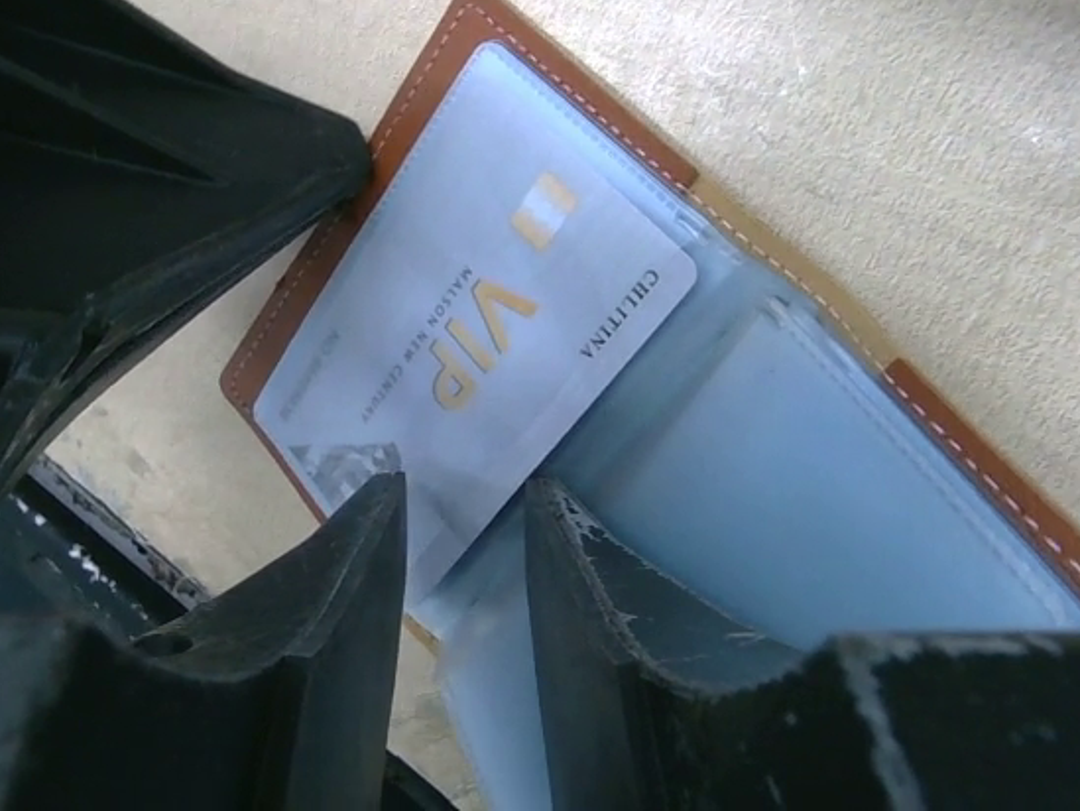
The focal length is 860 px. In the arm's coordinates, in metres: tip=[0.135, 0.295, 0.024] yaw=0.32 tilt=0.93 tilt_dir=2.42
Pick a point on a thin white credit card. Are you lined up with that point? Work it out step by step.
Thin white credit card: at (510, 278)
Spot straight below the gripper: (474, 497)
Error right in the picture ~ 0.008 m
Error up in the picture ~ 0.039 m
Picture right, in the arm's axes = (cos(yaw), sin(yaw)) = (cos(0.32), sin(0.32)) = (0.949, 0.315)
Picture up, in the arm's axes = (-sin(yaw), cos(yaw)) = (-0.315, 0.949)
Move = error right * picture right + error up * picture up = 0.008 * (0.949, 0.315) + 0.039 * (-0.315, 0.949) = (-0.005, 0.040) m
New position = tip + move = (0.135, 0.295) + (-0.005, 0.040) = (0.130, 0.335) m
Distance to move = sqrt((-0.005)**2 + 0.040**2) = 0.040 m
Lined up (within 0.02 m)? 0.040 >= 0.02, so no
